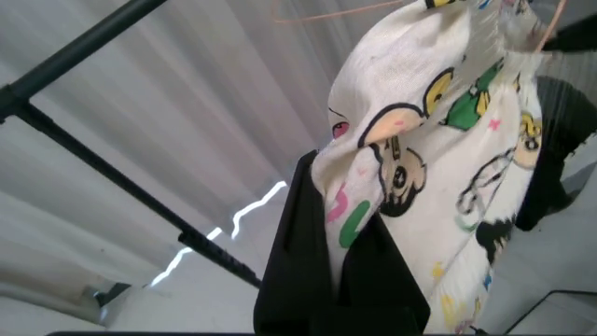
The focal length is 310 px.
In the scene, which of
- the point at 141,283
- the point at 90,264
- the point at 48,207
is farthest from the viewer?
the point at 141,283

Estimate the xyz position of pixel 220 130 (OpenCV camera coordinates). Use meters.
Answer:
(-0.352, -0.184, 1.393)

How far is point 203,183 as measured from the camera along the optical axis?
59.20 inches

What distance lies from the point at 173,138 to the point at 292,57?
0.634m

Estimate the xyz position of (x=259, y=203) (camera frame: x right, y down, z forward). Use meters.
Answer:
(-0.202, 0.178, 1.647)

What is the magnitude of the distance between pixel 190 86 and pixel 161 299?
1067 millimetres

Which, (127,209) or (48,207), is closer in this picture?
(48,207)

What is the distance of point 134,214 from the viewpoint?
144.2 cm

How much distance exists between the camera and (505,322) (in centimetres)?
91.0

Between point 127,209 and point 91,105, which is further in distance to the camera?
point 127,209

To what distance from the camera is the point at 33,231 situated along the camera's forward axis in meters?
1.198

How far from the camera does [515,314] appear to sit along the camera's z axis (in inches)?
35.92

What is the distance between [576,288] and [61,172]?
1811 millimetres

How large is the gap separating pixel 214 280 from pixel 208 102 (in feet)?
2.763

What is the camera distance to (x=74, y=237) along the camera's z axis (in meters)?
1.298

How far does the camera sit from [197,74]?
3.926ft

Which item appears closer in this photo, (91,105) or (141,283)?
(91,105)

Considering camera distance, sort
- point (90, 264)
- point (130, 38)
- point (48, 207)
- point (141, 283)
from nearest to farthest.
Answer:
point (130, 38)
point (48, 207)
point (90, 264)
point (141, 283)

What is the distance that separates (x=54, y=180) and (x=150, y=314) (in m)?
0.778

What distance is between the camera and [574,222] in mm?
985

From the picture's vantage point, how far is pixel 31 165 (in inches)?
43.46

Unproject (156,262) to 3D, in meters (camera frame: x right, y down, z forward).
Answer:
(-0.756, 0.497, 1.617)

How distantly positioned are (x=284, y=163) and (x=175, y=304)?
881mm
